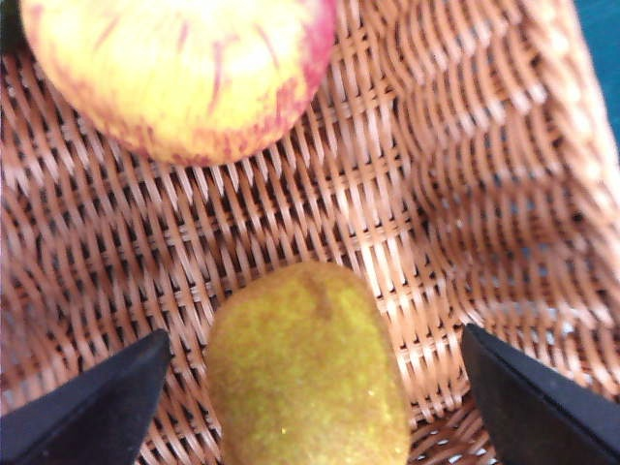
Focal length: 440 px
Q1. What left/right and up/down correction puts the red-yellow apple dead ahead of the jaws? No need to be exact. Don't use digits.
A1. Twenty-seven millimetres to the left, seventy-one millimetres up.

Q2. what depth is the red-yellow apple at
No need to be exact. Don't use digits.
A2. Eighty-eight millimetres.

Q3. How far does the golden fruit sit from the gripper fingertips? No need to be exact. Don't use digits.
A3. Fifteen millimetres.

